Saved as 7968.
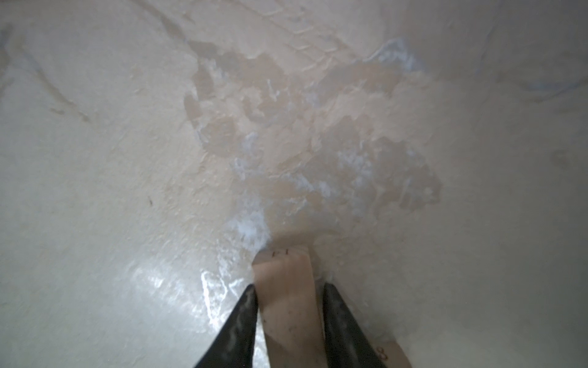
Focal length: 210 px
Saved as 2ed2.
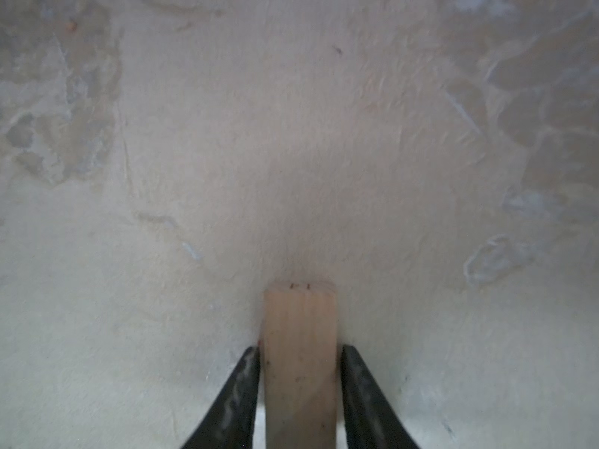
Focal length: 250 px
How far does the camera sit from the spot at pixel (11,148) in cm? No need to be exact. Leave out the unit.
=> 11
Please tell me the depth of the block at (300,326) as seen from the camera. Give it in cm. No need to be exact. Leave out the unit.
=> 9
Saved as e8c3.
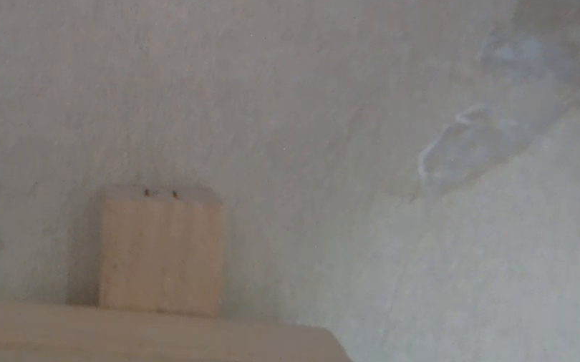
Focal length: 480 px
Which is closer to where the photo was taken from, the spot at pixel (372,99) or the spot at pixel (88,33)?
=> spot at pixel (88,33)
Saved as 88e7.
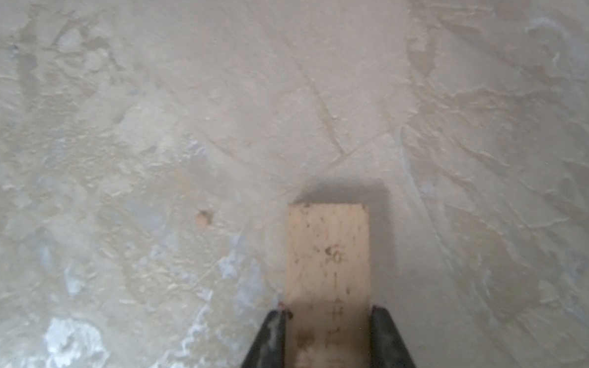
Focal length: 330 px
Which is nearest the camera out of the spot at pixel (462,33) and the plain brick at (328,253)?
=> plain brick at (328,253)
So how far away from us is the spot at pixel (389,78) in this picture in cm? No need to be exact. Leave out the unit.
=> 12
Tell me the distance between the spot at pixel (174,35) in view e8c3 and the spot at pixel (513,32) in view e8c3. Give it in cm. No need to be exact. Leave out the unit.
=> 7
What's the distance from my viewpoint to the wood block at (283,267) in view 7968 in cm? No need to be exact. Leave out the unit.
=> 9
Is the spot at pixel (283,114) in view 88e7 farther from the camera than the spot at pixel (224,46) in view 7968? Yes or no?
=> yes
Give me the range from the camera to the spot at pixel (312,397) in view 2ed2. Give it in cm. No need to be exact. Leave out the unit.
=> 9
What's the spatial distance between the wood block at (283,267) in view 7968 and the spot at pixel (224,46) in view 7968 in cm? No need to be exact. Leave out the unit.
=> 10
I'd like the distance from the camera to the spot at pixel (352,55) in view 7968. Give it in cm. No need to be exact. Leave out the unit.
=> 10
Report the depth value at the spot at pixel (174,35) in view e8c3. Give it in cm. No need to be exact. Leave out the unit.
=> 10
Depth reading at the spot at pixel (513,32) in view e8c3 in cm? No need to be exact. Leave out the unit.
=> 13
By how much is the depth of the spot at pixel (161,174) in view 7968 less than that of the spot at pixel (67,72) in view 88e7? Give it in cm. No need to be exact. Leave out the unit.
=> 2
